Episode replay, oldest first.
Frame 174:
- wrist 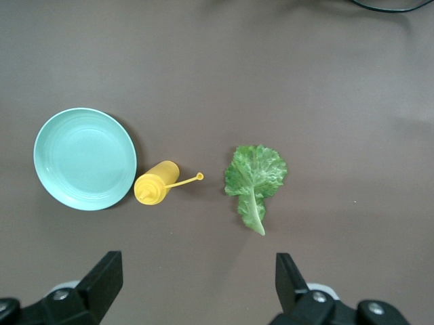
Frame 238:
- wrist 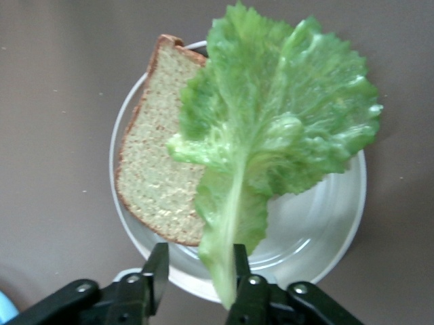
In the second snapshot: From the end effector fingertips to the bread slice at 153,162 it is 8 centimeters.
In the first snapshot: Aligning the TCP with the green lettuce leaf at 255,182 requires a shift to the right.
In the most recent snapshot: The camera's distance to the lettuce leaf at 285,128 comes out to 15 centimeters.
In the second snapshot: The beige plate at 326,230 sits 18 centimeters from the camera.
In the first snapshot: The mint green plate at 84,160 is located 44 centimeters from the end effector's fingertips.
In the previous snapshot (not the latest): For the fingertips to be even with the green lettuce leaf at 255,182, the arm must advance 34 centimeters.
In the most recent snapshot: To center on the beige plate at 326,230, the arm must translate right.
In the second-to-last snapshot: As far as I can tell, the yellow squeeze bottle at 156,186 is 38 centimeters from the camera.
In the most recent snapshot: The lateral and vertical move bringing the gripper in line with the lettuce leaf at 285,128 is 5 centimeters right and 8 centimeters up.
